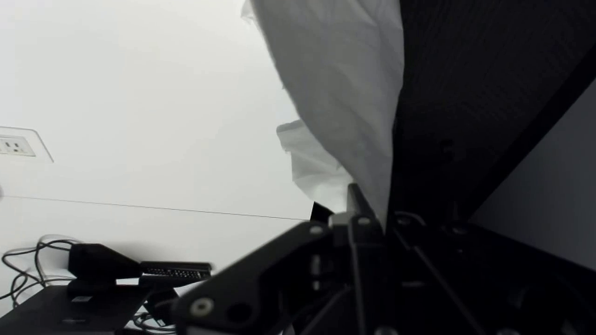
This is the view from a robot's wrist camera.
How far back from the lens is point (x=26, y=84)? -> about 46 centimeters
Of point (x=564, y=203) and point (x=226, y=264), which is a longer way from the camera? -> point (x=564, y=203)
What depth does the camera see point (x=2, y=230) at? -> about 72 centimeters
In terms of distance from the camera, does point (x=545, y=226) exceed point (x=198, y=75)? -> yes
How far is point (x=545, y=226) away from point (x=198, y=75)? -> about 153 centimeters
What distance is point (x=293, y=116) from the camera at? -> about 49 centimeters
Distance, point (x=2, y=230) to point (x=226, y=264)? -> about 48 centimeters
